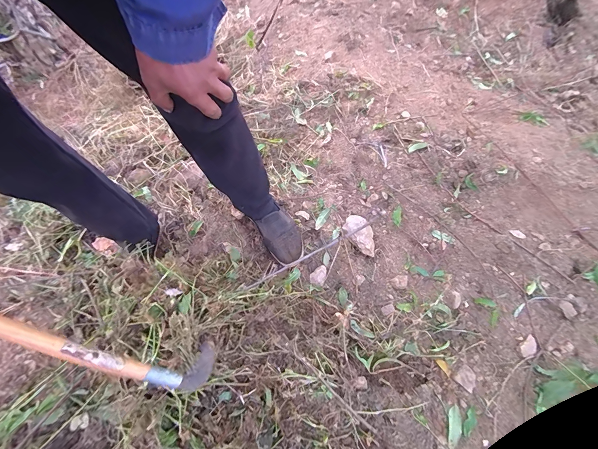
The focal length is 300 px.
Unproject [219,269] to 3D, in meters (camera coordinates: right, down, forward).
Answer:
(-0.183, 0.103, 0.683)

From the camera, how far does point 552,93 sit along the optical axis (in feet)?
3.939

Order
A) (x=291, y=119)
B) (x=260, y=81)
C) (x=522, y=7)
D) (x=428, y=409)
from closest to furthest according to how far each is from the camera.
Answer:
(x=428, y=409) < (x=291, y=119) < (x=260, y=81) < (x=522, y=7)

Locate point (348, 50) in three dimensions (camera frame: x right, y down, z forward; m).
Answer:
(0.216, -0.761, 1.306)

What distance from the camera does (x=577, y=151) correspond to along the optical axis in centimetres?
94.2

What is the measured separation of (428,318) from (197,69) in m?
0.702

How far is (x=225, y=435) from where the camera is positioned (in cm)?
59.8

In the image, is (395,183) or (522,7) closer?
(395,183)

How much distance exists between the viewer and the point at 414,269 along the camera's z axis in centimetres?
78.1

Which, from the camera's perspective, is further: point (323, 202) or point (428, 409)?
point (323, 202)

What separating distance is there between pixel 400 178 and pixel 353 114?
33.1 centimetres

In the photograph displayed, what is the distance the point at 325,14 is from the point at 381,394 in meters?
1.643

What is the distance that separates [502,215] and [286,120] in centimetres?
74.2

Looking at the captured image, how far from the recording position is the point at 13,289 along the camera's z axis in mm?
786

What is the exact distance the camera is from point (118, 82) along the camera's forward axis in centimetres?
121.9

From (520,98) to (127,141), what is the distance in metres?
1.500

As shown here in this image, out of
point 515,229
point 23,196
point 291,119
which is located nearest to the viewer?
point 23,196

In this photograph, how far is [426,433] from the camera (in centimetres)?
62.9

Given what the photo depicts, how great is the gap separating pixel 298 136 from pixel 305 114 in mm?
113

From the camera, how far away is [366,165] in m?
0.923

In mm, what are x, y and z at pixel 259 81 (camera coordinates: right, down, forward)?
(-159, -580, 1214)

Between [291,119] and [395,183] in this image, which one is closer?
[395,183]

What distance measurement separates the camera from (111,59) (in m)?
0.383
